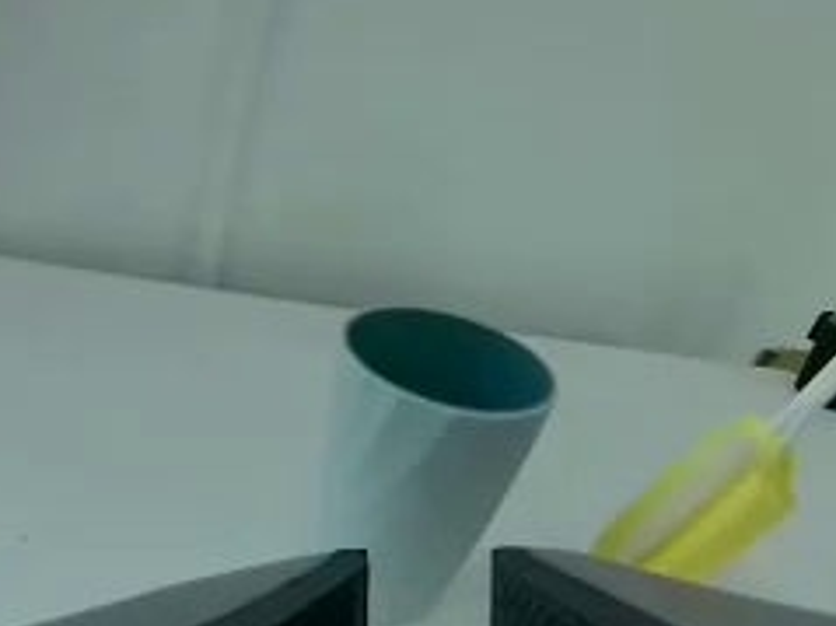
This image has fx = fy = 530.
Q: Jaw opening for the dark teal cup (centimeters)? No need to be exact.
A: 6 centimeters.
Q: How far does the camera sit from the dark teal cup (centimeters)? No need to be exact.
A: 16 centimeters.
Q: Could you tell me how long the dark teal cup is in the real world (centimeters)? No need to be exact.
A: 13 centimeters.
